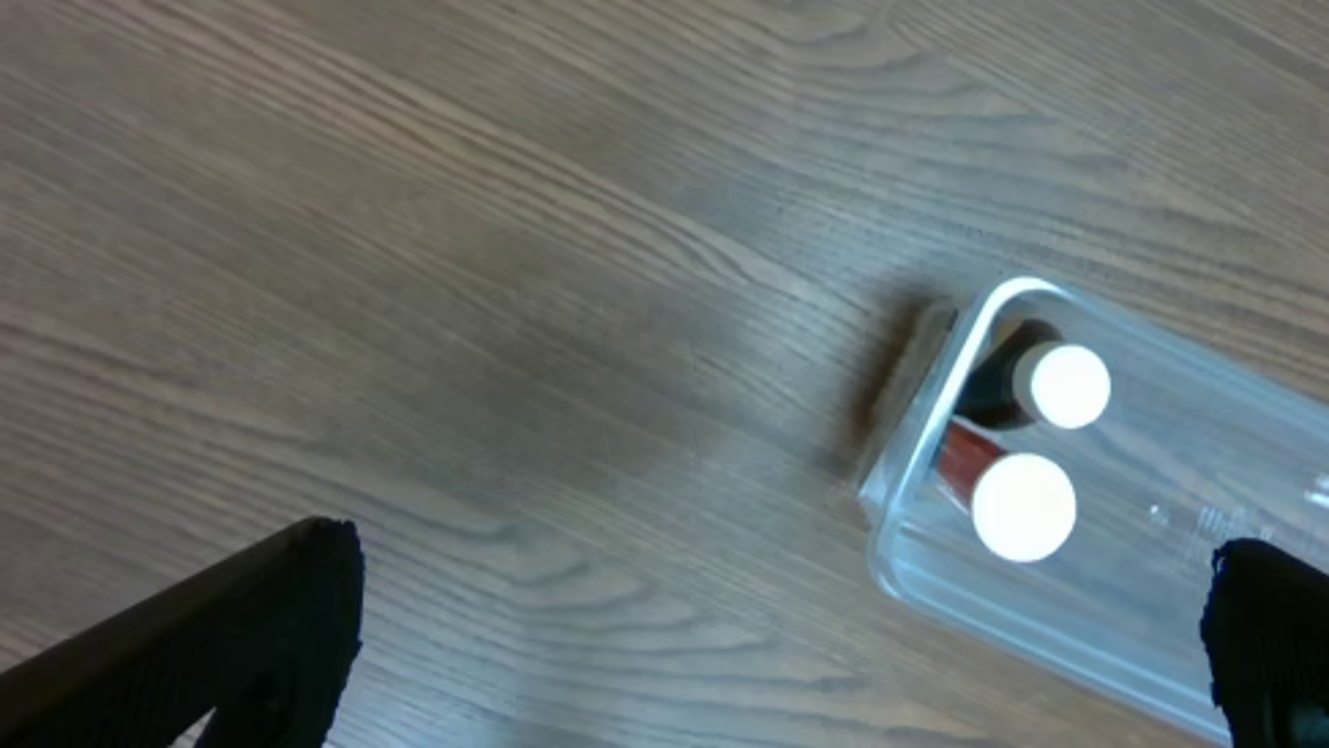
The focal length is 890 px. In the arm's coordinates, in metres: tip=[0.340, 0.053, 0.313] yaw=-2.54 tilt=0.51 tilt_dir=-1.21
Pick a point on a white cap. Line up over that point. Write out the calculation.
White cap: pixel (1024, 492)
Going straight down, the gripper lands at: (686, 357)
Offset right in the image ≈ 0.105 m
Offset up in the image ≈ -0.033 m
Image right, in the arm's axes = (cos(yaw), sin(yaw)) = (cos(-2.54), sin(-2.54)) = (-0.824, -0.566)
Image up, in the arm's axes = (-sin(yaw), cos(yaw)) = (0.566, -0.824)
Move = offset right × image right + offset up × image up = 0.105 × (-0.824, -0.566) + (-0.033) × (0.566, -0.824) = (-0.105, -0.032) m
Target = tip + move = (0.340, 0.053) + (-0.105, -0.032) = (0.235, 0.021) m
Length of the move = √((-0.105)² + (-0.032)²) = 0.110 m
Lined up before moving (within 0.02 m)? 0.110 ≥ 0.02, so no
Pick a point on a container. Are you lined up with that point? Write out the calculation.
Container: pixel (1210, 459)
Going straight down, the gripper lands at: (686, 357)
Offset right in the image ≈ 0.261 m
Offset up in the image ≈ -0.052 m
Image right, in the arm's axes = (cos(yaw), sin(yaw)) = (cos(-2.54), sin(-2.54)) = (-0.824, -0.566)
Image up, in the arm's axes = (-sin(yaw), cos(yaw)) = (0.566, -0.824)
Move = offset right × image right + offset up × image up = 0.261 × (-0.824, -0.566) + (-0.052) × (0.566, -0.824) = (-0.244, -0.105) m
Target = tip + move = (0.340, 0.053) + (-0.244, -0.105) = (0.096, -0.052) m
Length of the move = √((-0.244)² + (-0.105)²) = 0.266 m
Lined up (within 0.02 m)? 0.266 ≥ 0.02, so no
